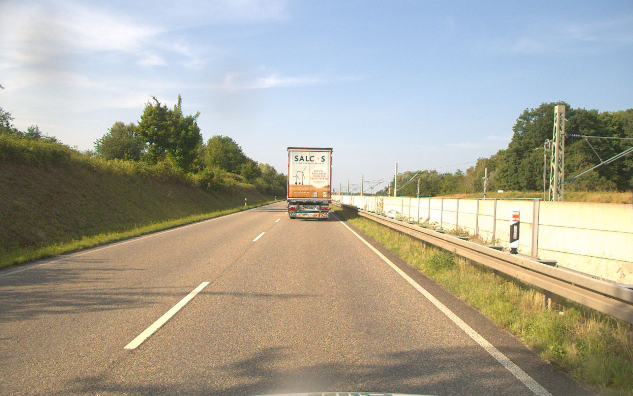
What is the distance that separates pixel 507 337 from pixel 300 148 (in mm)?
24621

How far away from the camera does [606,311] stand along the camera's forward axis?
5.45m

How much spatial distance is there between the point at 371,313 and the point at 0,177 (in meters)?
17.4

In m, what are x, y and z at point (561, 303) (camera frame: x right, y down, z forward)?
(3.31, 1.42, 7.33)

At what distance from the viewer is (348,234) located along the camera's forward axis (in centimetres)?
1997

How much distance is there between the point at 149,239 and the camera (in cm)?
1678

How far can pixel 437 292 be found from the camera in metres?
8.32

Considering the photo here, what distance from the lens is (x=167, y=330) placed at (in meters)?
5.89

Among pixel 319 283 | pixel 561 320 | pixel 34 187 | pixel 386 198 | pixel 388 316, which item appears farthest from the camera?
pixel 386 198

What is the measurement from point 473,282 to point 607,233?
14262mm

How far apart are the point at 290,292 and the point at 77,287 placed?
3377 millimetres

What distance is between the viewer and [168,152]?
4384cm

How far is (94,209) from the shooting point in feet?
76.5

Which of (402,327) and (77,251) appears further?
(77,251)

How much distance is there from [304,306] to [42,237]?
13.0 meters

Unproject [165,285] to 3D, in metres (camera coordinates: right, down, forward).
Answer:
(-2.58, 1.42, 8.75)

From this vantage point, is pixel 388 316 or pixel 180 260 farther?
pixel 180 260

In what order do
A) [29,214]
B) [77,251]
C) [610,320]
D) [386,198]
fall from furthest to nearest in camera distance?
[386,198]
[29,214]
[77,251]
[610,320]

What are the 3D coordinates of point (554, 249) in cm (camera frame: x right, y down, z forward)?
(983, 222, 2253)

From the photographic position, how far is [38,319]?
6.35 m

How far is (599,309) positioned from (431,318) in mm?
1966

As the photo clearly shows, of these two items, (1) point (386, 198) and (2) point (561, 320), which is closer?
(2) point (561, 320)

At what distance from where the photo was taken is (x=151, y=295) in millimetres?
7847
